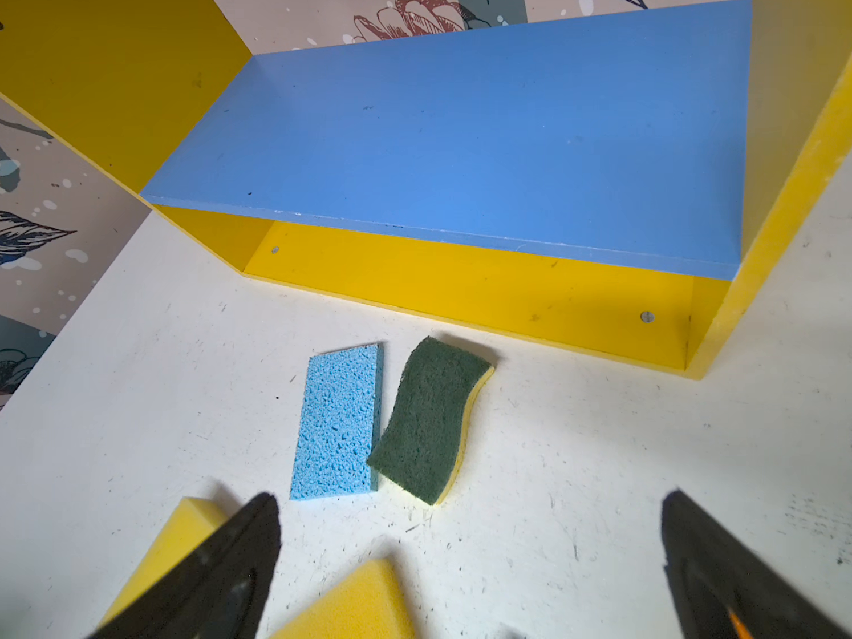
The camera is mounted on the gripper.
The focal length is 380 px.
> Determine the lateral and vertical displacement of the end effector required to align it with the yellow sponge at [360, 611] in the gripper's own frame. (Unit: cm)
It's 7.5 centimetres left and 20.4 centimetres down in the gripper's frame.
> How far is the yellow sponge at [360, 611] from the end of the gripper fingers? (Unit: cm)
My estimate: 23.1 centimetres.
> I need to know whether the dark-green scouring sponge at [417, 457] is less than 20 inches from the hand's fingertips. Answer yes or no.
yes
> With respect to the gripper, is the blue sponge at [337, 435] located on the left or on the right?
Should be left.
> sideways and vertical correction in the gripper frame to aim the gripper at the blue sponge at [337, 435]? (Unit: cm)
The in-plane displacement from the gripper axis to the blue sponge at [337, 435] amounts to 11.7 centimetres left and 16.5 centimetres down.
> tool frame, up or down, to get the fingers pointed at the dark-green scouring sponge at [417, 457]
It's down.
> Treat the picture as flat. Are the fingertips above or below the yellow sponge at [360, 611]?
In the picture, the fingertips are above the yellow sponge at [360, 611].
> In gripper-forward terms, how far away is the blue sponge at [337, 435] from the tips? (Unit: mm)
Close to 184 millimetres.
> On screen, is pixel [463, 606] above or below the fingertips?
In the photo, pixel [463, 606] is below the fingertips.
